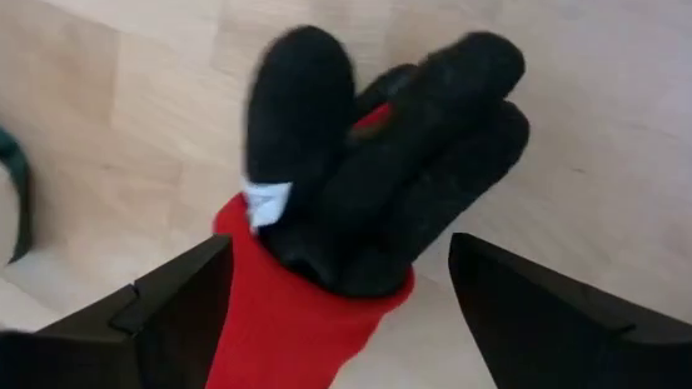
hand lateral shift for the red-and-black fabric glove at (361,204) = right by 6 millimeters
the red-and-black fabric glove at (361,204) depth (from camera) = 109 millimeters
